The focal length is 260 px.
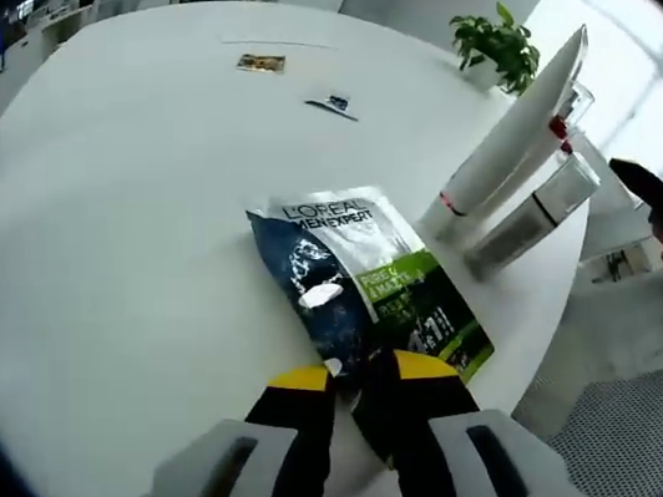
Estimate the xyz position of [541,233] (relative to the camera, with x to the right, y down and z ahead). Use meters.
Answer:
(0.136, -0.008, 0.132)

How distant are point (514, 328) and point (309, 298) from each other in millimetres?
173

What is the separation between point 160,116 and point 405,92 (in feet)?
1.19

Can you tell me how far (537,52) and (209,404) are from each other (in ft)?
4.26

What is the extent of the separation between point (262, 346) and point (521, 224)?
0.567 ft

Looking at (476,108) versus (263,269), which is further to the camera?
(476,108)

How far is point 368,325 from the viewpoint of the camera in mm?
133

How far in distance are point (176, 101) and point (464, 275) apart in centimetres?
31.0

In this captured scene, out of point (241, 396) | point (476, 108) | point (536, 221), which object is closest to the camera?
point (241, 396)

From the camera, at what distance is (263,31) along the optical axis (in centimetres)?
37.7

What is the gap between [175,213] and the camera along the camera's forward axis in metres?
0.14

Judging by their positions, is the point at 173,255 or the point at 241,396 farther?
the point at 173,255

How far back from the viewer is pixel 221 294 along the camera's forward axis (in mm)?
131

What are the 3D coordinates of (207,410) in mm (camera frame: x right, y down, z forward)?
(-60, 77, 98)

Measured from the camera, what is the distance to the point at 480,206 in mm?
167

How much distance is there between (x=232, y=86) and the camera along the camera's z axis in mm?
236

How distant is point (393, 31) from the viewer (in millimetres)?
866

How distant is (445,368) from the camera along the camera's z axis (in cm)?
8.6

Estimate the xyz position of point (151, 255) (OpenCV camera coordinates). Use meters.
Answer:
(-0.104, 0.006, 0.127)

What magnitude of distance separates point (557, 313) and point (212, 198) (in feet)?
1.12

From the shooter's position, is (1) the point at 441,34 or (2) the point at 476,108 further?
(1) the point at 441,34

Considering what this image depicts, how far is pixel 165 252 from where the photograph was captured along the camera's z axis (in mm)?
131

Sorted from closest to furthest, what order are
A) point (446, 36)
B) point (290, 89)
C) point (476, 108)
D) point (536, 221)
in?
point (536, 221)
point (290, 89)
point (476, 108)
point (446, 36)
